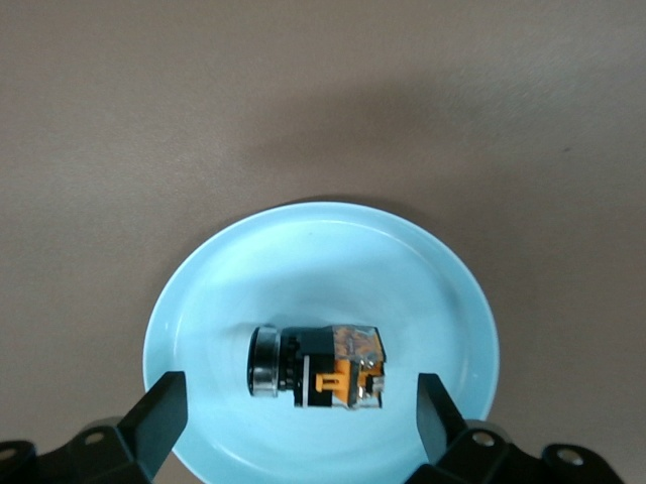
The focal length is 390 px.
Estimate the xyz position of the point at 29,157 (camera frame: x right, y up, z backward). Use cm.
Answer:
(-14.6, 4.4, -19.1)

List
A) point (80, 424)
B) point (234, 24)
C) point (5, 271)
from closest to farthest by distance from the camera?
point (234, 24), point (5, 271), point (80, 424)

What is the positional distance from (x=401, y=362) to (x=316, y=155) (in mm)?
124

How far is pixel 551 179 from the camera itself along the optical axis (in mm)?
204

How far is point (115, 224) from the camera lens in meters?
0.201

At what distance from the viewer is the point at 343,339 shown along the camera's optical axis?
7.80 inches

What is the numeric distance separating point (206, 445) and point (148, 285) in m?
0.098

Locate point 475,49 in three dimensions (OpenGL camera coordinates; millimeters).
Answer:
(72, 95, -187)

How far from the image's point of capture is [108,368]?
220 millimetres

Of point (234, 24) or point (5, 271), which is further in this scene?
point (5, 271)

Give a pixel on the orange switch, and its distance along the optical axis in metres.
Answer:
(318,366), 0.185 metres

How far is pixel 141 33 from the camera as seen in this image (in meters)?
0.180

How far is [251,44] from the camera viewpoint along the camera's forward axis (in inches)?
7.20

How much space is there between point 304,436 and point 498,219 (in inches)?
6.55

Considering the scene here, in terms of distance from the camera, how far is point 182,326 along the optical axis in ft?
0.672

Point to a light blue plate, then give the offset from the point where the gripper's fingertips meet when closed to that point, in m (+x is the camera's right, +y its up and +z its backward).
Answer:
(333, 262), offset (0.014, 0.054, -0.039)

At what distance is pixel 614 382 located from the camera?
236 millimetres

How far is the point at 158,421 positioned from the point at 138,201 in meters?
0.115
